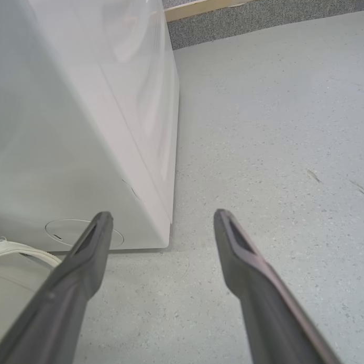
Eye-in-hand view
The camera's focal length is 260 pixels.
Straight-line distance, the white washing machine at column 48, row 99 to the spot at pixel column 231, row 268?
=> It's about 0.16 m.
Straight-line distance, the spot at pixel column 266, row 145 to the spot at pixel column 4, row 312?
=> It's about 0.49 m.
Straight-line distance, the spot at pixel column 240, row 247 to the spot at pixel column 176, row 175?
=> It's about 0.42 m.
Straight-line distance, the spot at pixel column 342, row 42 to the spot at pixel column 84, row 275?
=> It's about 0.79 m.
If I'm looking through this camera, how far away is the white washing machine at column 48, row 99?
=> Roughly 0.17 m from the viewpoint.
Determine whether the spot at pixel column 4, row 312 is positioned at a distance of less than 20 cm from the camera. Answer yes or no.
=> No
